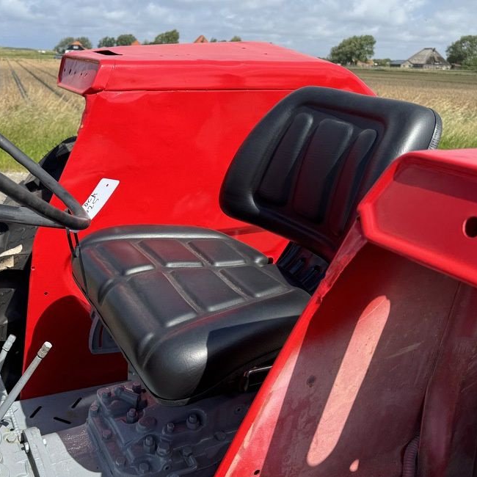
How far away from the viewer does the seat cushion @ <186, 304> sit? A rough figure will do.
147 centimeters
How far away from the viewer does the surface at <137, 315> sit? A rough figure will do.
144 centimeters
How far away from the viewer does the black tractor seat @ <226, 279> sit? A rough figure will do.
158 centimeters
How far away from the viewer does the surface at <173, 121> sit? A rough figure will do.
177 centimeters
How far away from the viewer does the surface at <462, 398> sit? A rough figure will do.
128 centimeters
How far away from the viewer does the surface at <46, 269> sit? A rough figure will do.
178 centimeters
